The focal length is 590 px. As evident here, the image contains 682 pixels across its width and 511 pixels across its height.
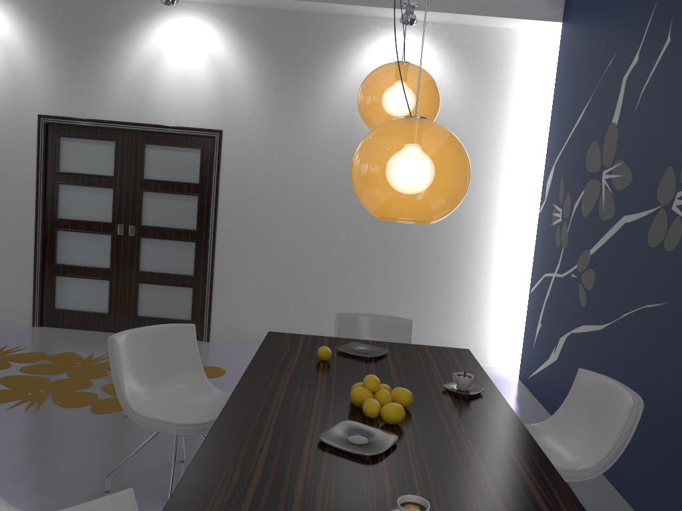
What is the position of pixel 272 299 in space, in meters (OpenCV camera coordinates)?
(-0.67, 0.43, 5.76)

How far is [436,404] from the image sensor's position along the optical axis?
237 centimetres

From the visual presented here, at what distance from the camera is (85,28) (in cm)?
550

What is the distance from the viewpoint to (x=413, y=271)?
5.70 meters

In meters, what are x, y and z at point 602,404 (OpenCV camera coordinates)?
(1.26, 0.72, 2.84)

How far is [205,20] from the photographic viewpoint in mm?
5478

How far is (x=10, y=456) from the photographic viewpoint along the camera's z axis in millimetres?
3232

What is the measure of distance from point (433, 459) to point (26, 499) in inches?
83.3

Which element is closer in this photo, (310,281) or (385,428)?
(385,428)

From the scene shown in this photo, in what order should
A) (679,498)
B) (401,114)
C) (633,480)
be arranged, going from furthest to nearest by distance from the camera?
(633,480) → (679,498) → (401,114)

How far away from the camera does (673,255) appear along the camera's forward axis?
307 cm

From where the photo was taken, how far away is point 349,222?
566 cm

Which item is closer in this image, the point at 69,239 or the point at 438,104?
the point at 438,104

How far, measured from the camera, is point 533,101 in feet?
18.0

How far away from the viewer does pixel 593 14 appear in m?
4.44

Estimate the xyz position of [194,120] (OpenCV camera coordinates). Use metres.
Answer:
(-1.39, -1.27, 5.58)

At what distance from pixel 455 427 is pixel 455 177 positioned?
99 cm

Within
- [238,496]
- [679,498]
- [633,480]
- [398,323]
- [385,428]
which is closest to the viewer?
[238,496]

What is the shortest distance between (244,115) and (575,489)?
411 centimetres

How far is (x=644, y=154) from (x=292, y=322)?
11.3 ft

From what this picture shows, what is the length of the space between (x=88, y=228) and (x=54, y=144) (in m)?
0.86

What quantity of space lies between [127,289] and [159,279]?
0.34 m

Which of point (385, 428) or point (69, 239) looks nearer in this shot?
point (385, 428)
